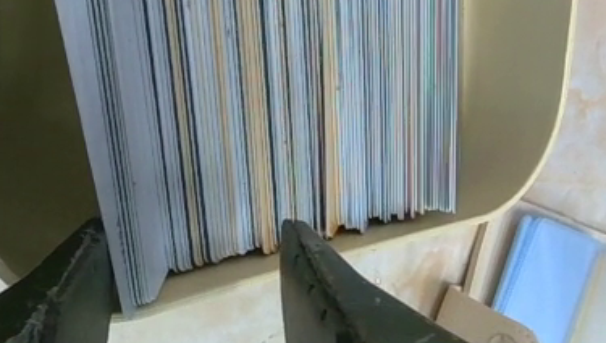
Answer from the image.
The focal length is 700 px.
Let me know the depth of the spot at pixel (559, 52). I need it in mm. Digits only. 232
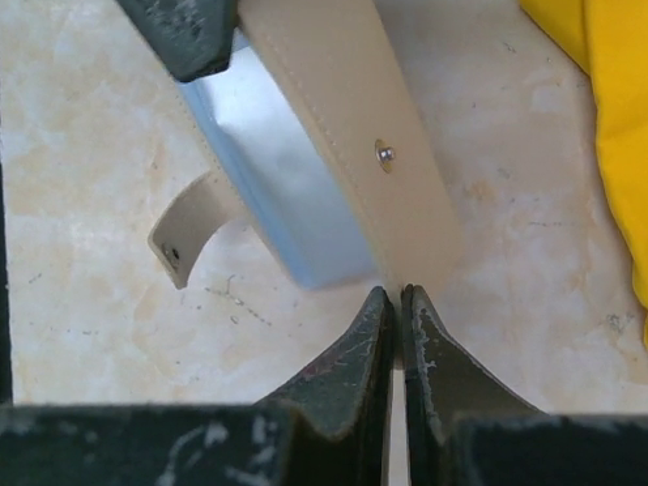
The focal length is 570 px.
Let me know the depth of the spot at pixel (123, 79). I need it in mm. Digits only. 265
